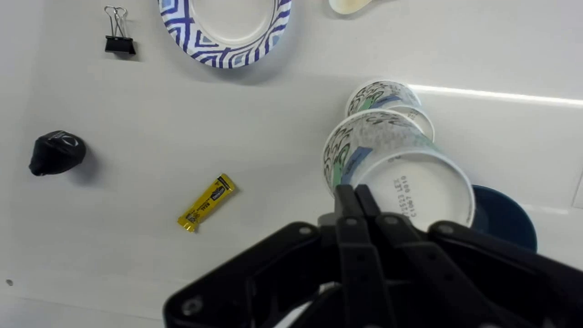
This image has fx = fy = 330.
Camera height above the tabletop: 428 mm
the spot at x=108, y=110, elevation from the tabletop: 0 mm
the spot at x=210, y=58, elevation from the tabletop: 37 mm
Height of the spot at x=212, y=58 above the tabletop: 37 mm
